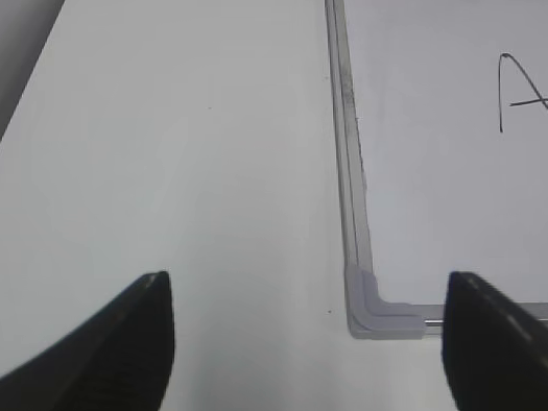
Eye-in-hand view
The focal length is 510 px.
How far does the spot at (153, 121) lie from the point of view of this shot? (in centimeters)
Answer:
~46.2 cm
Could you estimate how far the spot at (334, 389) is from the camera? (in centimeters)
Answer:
~32.1 cm
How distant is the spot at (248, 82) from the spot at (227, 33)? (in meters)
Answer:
~0.080 m
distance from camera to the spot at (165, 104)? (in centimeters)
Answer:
~47.3 cm
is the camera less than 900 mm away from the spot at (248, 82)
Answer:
yes
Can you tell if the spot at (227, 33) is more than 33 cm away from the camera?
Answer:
yes
